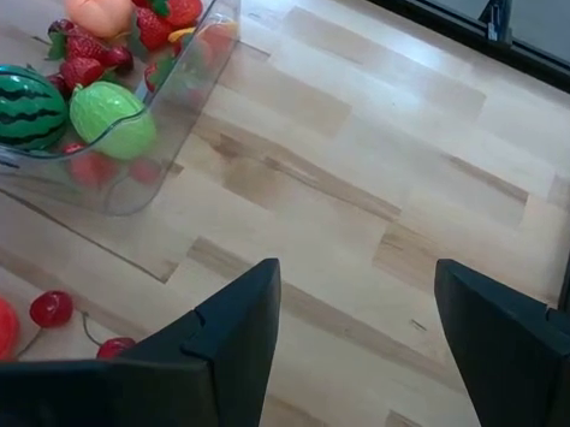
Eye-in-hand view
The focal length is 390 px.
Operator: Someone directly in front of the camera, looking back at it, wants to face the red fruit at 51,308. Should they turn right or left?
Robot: right
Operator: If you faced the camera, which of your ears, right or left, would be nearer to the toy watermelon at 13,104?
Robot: right
